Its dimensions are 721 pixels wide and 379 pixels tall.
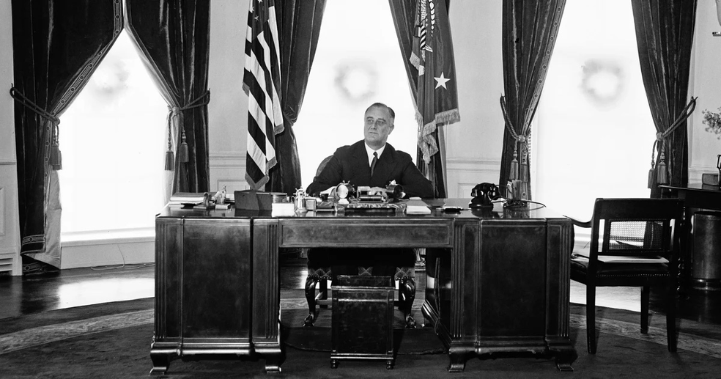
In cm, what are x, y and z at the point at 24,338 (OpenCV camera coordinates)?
(-198, 88, 430)

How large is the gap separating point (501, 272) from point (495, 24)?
3960 millimetres

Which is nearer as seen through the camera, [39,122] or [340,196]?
[340,196]

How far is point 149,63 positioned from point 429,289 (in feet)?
11.5

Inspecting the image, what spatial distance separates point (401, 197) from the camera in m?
4.60

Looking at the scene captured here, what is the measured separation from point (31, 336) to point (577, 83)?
17.5ft

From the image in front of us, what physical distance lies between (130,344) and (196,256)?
887mm

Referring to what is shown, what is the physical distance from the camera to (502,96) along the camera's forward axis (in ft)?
23.2

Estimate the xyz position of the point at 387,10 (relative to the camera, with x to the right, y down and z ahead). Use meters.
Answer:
(0.27, -1.80, 7.33)

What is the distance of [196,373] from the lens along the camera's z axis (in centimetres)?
373

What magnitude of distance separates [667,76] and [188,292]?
4770mm

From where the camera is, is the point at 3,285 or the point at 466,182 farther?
the point at 466,182

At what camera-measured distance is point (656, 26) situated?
255 inches

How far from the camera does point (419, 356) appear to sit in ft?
13.2

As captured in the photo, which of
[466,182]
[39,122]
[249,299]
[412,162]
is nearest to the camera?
[249,299]

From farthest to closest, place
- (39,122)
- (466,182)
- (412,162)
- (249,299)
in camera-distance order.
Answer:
(466,182) > (39,122) > (412,162) > (249,299)

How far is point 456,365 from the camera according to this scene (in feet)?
12.4

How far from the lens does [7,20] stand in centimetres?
607

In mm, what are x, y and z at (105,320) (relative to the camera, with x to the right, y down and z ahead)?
(-1653, 851, 4730)

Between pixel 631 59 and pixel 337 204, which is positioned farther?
pixel 631 59

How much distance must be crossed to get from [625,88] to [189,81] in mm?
4147

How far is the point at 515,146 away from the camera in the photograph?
699 cm

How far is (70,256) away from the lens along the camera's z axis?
655cm
